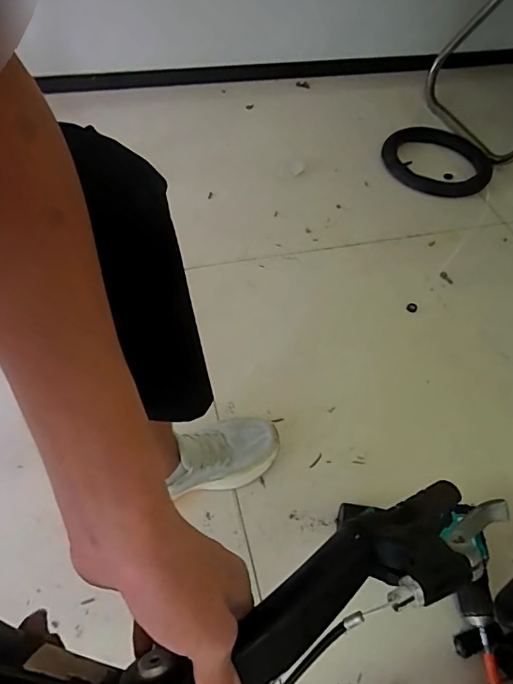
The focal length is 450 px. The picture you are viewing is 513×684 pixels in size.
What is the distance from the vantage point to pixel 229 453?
0.645 m

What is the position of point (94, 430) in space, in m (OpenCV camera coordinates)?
(-0.074, 0.040, 0.206)

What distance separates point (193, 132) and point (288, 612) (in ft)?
3.852

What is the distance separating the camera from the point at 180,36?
1.023 meters

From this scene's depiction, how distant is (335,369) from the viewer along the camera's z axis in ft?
2.746

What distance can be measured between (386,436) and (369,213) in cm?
56.5

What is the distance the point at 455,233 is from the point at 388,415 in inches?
21.78

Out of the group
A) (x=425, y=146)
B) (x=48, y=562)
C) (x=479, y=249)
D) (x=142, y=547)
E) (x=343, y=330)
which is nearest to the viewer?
(x=142, y=547)

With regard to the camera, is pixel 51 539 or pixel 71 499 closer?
pixel 71 499

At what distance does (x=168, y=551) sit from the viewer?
19.9cm

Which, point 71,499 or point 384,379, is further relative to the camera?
point 384,379

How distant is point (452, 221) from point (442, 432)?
0.596 metres

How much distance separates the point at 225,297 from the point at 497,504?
2.191ft

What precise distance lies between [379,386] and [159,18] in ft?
3.112

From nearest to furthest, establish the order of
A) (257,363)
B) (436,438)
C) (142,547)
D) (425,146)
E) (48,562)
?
1. (142,547)
2. (48,562)
3. (436,438)
4. (257,363)
5. (425,146)

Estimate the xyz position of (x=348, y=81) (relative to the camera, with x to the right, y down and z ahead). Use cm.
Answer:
(30.8, -86.8, 149.9)

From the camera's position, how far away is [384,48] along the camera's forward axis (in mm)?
1396

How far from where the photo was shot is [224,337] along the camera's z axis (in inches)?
33.05

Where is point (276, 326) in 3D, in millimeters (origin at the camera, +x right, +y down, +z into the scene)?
(39, -31, 890)

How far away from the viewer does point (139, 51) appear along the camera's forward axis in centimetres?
112.8

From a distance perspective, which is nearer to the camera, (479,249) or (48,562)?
(48,562)

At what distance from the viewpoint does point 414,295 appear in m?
0.963

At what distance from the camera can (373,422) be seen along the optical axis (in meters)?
0.773
